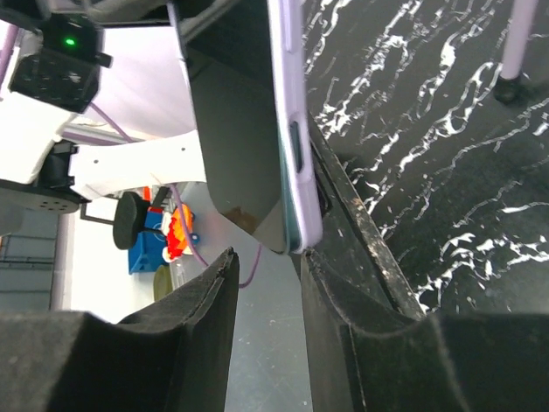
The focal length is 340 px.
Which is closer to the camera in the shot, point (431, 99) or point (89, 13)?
point (89, 13)

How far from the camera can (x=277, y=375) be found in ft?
1.681

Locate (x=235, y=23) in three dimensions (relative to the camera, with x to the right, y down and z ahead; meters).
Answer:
(-0.013, -0.063, 0.118)

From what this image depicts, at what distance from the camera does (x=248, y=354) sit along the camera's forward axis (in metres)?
0.583

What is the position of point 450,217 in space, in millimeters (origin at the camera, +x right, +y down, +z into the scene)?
(172, 11, 334)

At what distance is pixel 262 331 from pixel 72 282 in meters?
2.076

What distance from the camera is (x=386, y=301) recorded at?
38.3 centimetres

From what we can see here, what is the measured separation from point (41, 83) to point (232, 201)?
0.224 m

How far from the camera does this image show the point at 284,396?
0.493 metres

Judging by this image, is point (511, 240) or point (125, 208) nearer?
point (511, 240)

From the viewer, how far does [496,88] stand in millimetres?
310

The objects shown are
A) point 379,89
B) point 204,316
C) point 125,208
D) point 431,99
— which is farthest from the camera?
point 125,208

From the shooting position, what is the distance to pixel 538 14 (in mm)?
296

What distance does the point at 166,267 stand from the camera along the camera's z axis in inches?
92.24

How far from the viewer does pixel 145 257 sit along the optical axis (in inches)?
90.02

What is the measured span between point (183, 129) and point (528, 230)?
2.284 feet

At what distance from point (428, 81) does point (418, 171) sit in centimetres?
9.9

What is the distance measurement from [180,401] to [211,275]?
0.046m

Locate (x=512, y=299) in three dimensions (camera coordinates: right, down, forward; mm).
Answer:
(198, 78, 282)

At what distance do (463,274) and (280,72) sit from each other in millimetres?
292

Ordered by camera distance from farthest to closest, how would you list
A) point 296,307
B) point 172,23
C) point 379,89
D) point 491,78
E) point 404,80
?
point 296,307, point 379,89, point 404,80, point 491,78, point 172,23

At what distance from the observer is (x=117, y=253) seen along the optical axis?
246.5 cm

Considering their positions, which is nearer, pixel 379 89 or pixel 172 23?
pixel 172 23
